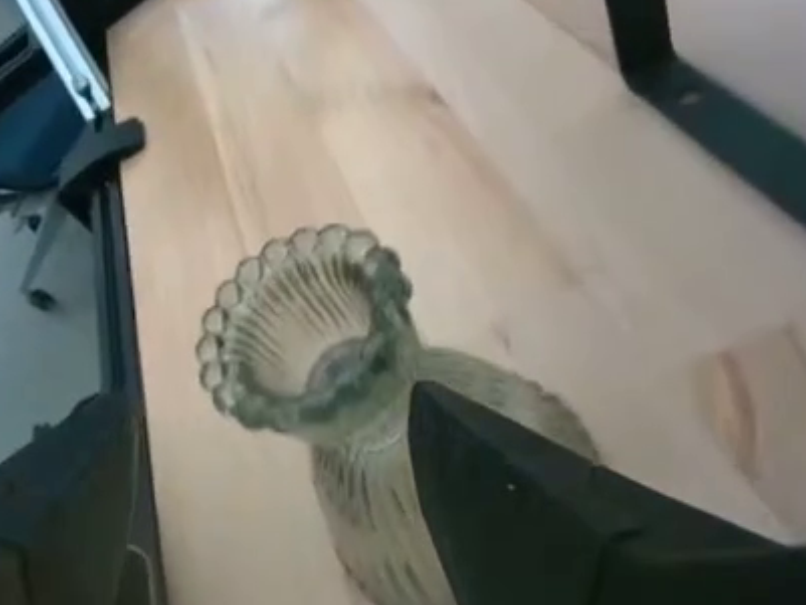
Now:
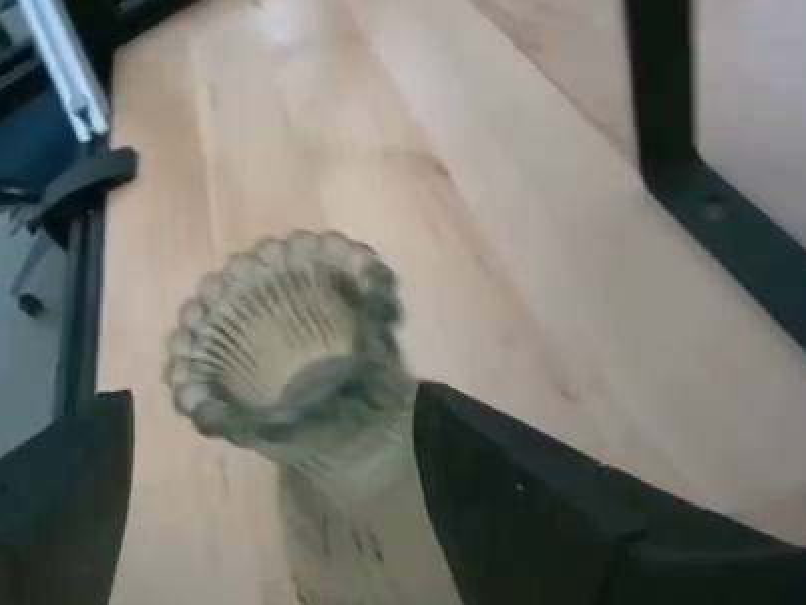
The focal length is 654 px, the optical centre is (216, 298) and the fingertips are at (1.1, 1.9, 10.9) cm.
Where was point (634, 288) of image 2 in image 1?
[626, 179]
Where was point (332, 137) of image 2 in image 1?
[329, 83]
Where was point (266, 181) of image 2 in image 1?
[270, 132]
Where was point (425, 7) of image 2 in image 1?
out of view
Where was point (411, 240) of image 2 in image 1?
[415, 168]
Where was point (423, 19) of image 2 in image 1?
out of view
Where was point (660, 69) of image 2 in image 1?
out of view
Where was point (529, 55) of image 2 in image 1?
out of view
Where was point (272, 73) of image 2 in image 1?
[263, 30]
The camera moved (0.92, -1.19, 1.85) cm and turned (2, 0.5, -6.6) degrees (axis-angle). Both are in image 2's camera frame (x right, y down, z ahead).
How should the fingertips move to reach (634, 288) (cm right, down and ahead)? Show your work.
Same point in image 1: (626, 179)
Lens distortion: small
Corrected for the turn = (626, 179) rotated by (-2, -0.5, 6.6) degrees = (626, 250)
Shift in y = 250 - 288 = -38 px
Pixels from centre = 250 - 298 = -48 px
Depth = (focal length × move down - pixels from centre × move ahead) / shift = (654 × (-1.19) - (-48) × 1.85) / (-38) = (-778.26 - (-88.8)) / (-38) = -689.46 / (-38) = 18.1 cm
Right of the camera = (x - centre x) × depth / focal length = (634 - 216) × 18.1 / 654 = 11.6 cm
Down from the camera = (y - centre y) × depth / focal length = (288 - 298) × 18.1 / 654 = -0.3 cm
From the fingertips = (right, down, depth) - fingertips = (11.6, -0.3, 18.1) - (1.1, 1.9, 10.9) = (10.5, -2.2, 7.2) cm
If I closed now, would that point be between the fingertips? no
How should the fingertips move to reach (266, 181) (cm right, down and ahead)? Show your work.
Same point in image 1: (270, 132)
Lens distortion: small
Corrected for the turn = (270, 132) rotated by (-2, -0.5, 6.6) degrees = (281, 163)
Shift in y = 163 - 181 = -18 px
Pixels from centre = 163 - 298 = -135 px
Depth = (focal length × move down - pixels from centre × move ahead) / shift = (654 × (-1.19) - (-135) × 1.85) / (-18) = (-778.26 - (-249.75)) / (-18) = -528.51 / (-18) = 29.4 cm
Right of the camera = (x - centre x) × depth / focal length = (266 - 216) × 29.4 / 654 = 2.2 cm
Down from the camera = (y - centre y) × depth / focal length = (181 - 298) × 29.4 / 654 = -5.3 cm
From the fingertips = (right, down, depth) - fingertips = (2.2, -5.3, 29.4) - (1.1, 1.9, 10.9) = (1.1, -7.2, 18.5) cm
If I closed now, would that point be between the fingertips? no
